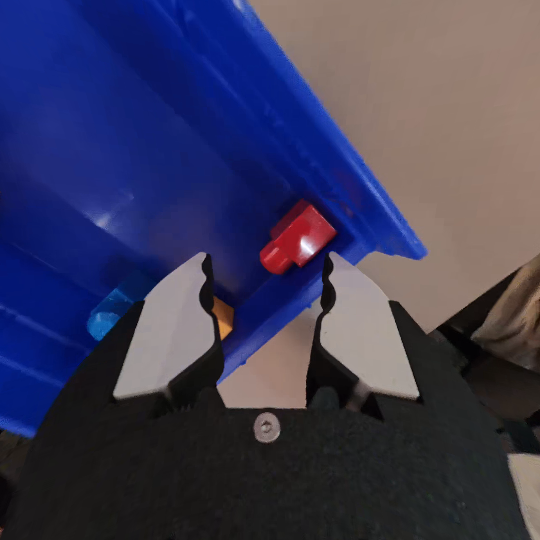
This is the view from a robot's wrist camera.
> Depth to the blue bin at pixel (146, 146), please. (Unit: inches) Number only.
6.3
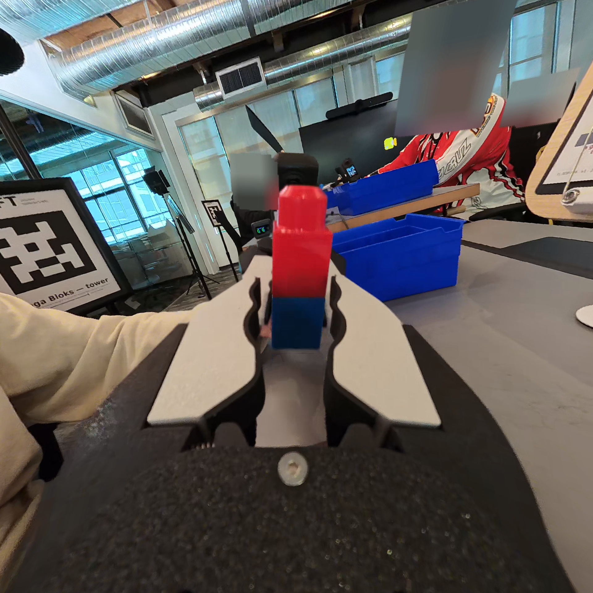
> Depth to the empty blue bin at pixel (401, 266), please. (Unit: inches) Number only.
15.1
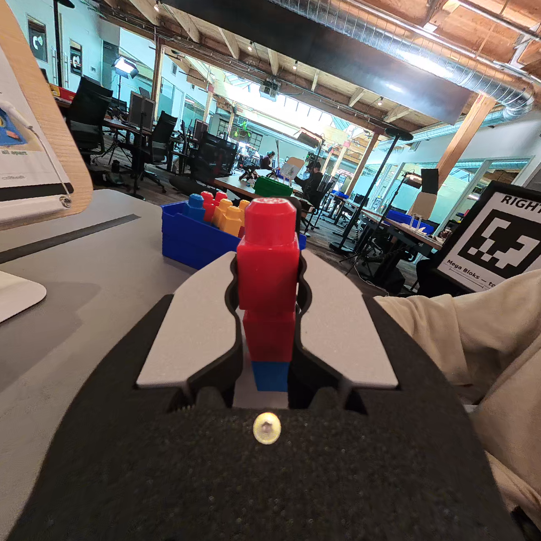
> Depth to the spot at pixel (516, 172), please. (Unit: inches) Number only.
163.8
